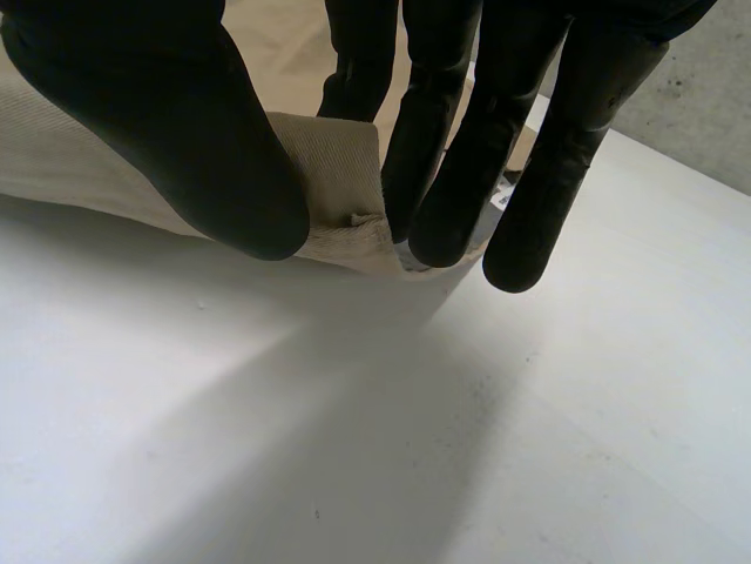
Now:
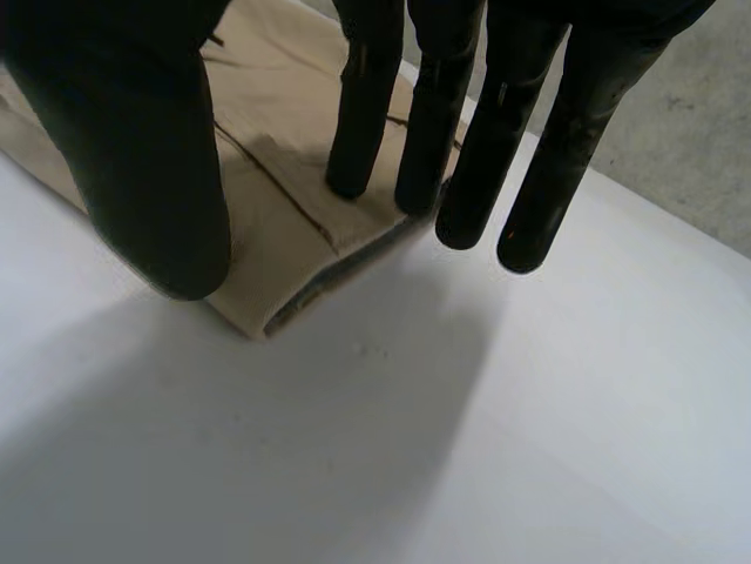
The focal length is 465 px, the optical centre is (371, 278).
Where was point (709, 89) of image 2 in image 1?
out of view
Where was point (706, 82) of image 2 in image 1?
out of view
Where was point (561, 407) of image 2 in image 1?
out of view
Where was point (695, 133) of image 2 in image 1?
out of view
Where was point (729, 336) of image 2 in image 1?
out of view
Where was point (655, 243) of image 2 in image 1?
out of view
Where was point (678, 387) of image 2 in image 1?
out of view
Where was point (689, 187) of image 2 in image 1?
out of view
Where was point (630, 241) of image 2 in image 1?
out of view
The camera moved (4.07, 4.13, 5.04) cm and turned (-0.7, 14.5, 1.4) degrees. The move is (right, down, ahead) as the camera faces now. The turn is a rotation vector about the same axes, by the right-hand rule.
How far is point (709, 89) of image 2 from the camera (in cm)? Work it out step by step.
In image 1: out of view, so can't triangulate
Depth ≈ 51.8 cm
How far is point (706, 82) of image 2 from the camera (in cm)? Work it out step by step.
In image 1: out of view, so can't triangulate
Depth ≈ 51.7 cm
